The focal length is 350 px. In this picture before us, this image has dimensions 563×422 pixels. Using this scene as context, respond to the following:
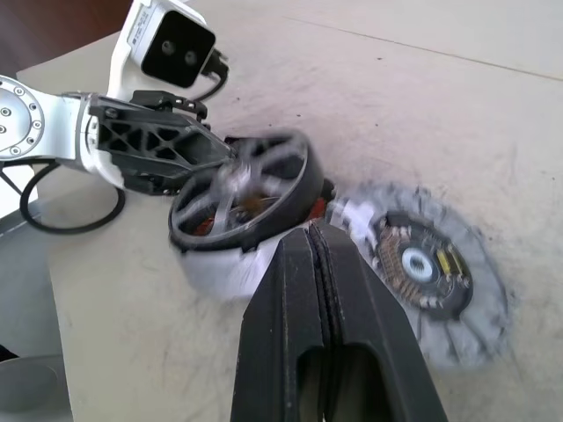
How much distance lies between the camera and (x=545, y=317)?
0.489ft

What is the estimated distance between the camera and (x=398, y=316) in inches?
2.50

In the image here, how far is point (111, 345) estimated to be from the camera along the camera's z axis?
0.20 metres

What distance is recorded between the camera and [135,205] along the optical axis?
28.1cm

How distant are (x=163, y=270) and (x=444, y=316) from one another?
166 millimetres

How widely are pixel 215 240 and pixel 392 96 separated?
0.710 ft

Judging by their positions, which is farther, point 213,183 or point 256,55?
point 256,55

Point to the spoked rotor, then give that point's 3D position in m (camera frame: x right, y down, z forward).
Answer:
(242, 194), at (-0.018, -0.007, 0.168)

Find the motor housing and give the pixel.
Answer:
[220,268]

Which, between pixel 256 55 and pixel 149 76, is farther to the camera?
pixel 256 55

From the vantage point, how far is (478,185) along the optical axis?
0.21m

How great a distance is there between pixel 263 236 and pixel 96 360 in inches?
5.14

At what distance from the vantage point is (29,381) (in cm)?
29.5

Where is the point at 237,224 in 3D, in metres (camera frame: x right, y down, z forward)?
(-0.019, 0.007, 0.158)

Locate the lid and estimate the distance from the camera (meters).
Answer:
(421, 265), 0.157 meters

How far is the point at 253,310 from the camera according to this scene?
0.07 meters

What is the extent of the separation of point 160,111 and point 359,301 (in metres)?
0.17

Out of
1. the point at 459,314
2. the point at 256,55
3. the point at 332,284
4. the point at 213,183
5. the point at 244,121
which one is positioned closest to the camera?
the point at 332,284

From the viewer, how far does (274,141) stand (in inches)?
7.08

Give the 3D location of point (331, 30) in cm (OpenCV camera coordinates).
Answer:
(6.4, -22.0, 41.9)
